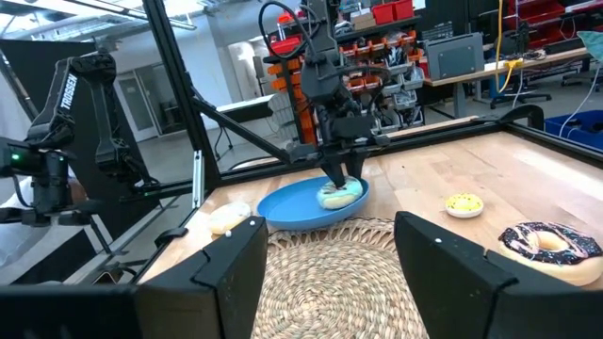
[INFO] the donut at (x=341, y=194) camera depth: 49.1 centimeters.
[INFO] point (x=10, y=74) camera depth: 183.3 centimeters.
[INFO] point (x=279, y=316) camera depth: 30.5 centimeters.
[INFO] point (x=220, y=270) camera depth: 6.3 centimeters.
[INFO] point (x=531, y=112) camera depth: 68.8 centimeters.
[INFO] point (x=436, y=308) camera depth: 7.9 centimeters.
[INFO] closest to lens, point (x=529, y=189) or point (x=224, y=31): Point (x=529, y=189).
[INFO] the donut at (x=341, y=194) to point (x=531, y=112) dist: 52.8 centimeters.
